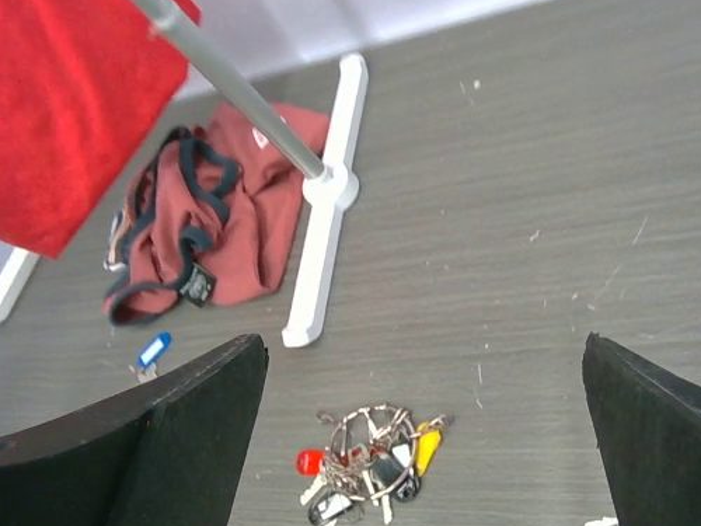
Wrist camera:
### Along the approach direction, how far must the gripper still advance to reach the yellow key (centimeters)? Just the number.
11.1

### how far left or right do the fingers have to go to be in line with the yellow key
Answer in centimeters. Just the number. Positive means right.
+0.2

